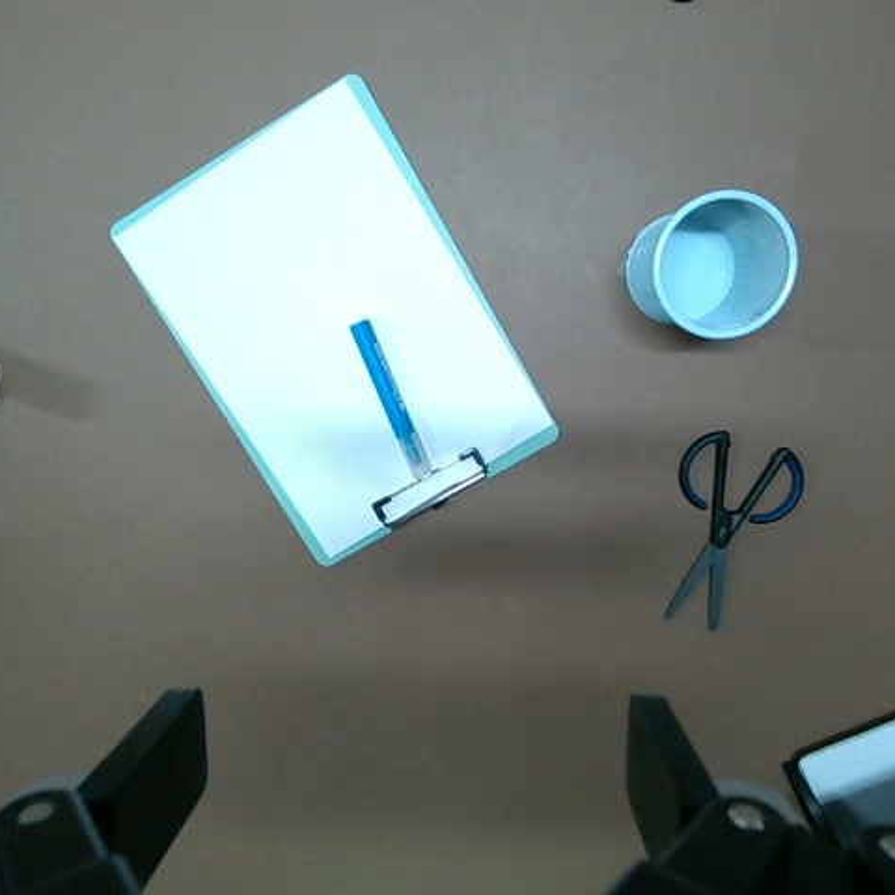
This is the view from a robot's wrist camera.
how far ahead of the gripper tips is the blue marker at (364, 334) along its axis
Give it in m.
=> ~0.387 m.
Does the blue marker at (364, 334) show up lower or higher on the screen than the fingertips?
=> Higher.
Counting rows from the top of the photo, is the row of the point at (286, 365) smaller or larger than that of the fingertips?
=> Smaller.
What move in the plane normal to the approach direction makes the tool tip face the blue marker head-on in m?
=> Left 0.064 m, up 0.102 m.
